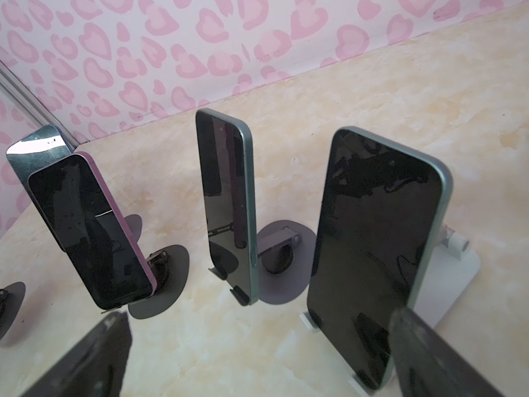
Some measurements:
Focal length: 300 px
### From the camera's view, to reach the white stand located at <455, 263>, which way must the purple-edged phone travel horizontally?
right

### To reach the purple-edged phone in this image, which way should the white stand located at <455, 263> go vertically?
up

